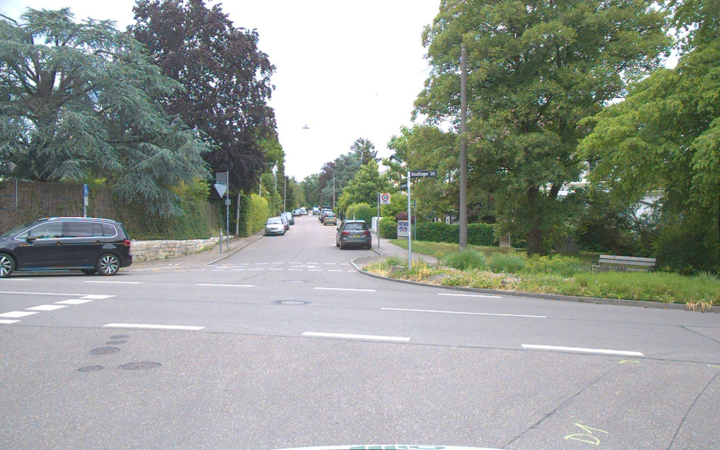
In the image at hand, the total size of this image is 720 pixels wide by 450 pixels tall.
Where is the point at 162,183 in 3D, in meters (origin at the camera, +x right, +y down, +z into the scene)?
(-9.97, -1.76, 29.74)

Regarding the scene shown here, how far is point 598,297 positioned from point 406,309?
5285 mm

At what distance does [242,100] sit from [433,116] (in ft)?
67.1

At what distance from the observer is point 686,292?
1385cm

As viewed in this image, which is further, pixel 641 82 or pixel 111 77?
pixel 111 77

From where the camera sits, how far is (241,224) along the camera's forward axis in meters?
49.0

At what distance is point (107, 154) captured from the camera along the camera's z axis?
24.6 metres

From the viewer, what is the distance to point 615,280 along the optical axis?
14158 mm

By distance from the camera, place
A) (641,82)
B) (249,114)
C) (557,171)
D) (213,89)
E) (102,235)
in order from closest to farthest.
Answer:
1. (102,235)
2. (641,82)
3. (557,171)
4. (249,114)
5. (213,89)

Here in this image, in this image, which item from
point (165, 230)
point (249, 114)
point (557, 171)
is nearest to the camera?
point (557, 171)

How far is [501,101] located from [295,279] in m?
14.9

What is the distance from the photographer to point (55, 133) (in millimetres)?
23438

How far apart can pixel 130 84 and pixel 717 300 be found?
22742mm

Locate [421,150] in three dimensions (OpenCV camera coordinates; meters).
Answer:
(3.01, -3.68, 33.01)

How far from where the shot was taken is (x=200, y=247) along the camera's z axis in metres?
33.5

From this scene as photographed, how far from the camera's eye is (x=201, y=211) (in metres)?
38.6

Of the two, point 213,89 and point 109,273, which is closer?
point 109,273

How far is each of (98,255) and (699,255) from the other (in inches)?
933

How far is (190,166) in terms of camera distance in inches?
1202

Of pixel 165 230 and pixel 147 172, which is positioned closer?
pixel 147 172

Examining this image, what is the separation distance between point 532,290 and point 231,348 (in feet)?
30.7

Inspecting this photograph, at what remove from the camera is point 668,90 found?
18.3m

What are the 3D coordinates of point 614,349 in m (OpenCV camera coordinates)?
(3.20, 1.57, 7.78)
